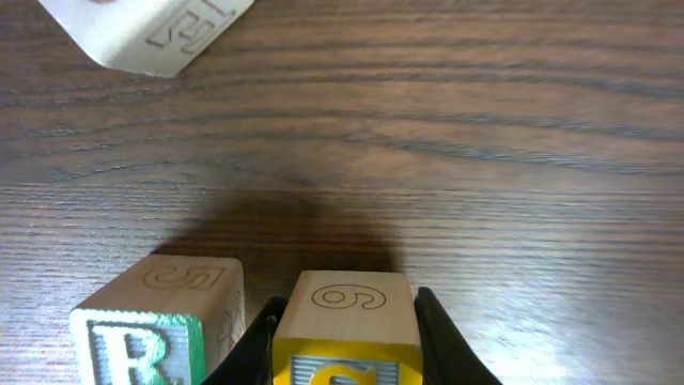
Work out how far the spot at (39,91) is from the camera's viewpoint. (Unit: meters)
0.096 m.
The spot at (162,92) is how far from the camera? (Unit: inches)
3.7 in.
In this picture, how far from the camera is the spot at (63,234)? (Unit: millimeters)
105 mm.
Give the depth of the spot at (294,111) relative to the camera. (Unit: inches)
3.8 in.
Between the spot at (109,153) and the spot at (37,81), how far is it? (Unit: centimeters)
2.6 cm.
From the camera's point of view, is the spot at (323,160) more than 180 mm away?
No.
